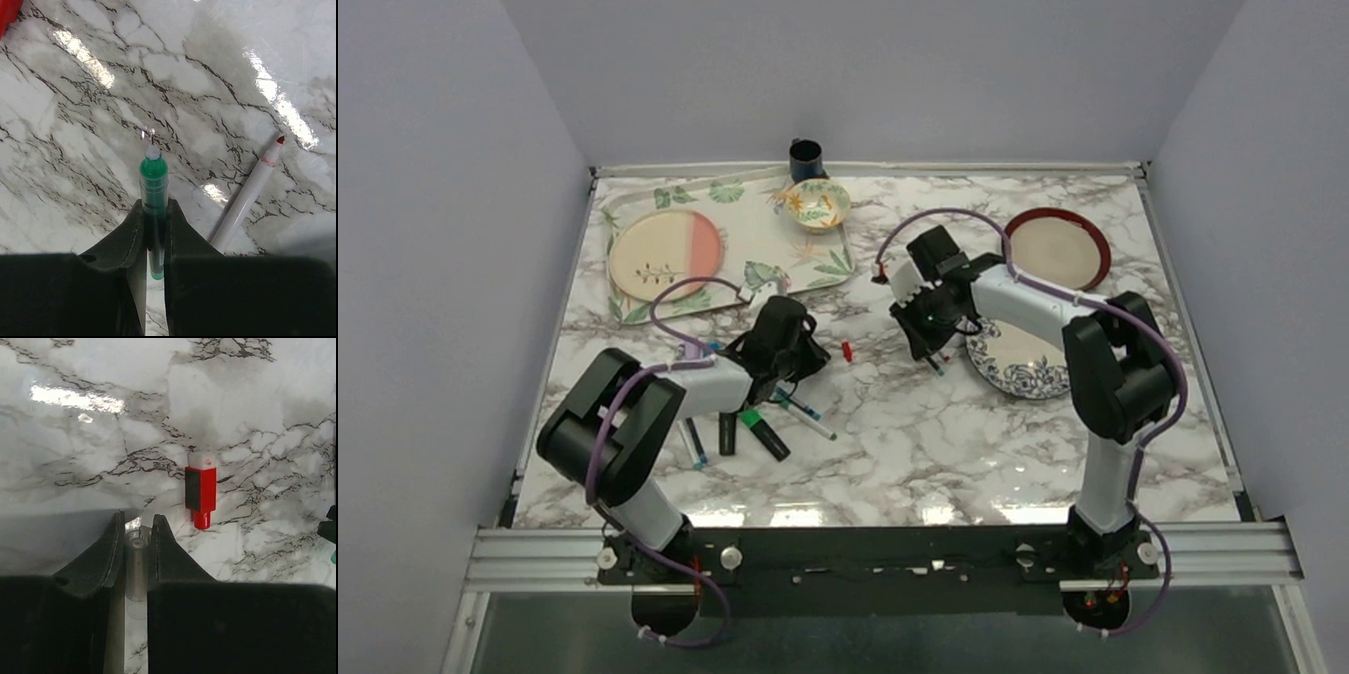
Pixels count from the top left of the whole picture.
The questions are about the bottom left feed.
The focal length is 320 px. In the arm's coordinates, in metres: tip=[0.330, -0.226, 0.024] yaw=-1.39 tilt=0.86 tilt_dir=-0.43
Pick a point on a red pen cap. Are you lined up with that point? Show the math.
Red pen cap: pixel (200, 496)
Going straight down, the gripper lands at: (132, 517)
Offset right in the image ≈ 0.033 m
Offset up in the image ≈ 0.008 m
Image right, in the arm's axes = (cos(yaw), sin(yaw)) = (cos(-1.39), sin(-1.39)) = (0.180, -0.984)
Image up, in the arm's axes = (-sin(yaw), cos(yaw)) = (0.984, 0.180)
Move = offset right * image right + offset up * image up = 0.033 * (0.180, -0.984) + 0.008 * (0.984, 0.180) = (0.014, -0.031) m
Target = tip + move = (0.330, -0.226) + (0.014, -0.031) = (0.344, -0.257) m
Distance to move = sqrt(0.014^2 + (-0.031)^2) = 0.034 m
Lined up (within 0.02 m)? 0.034 >= 0.02, so no
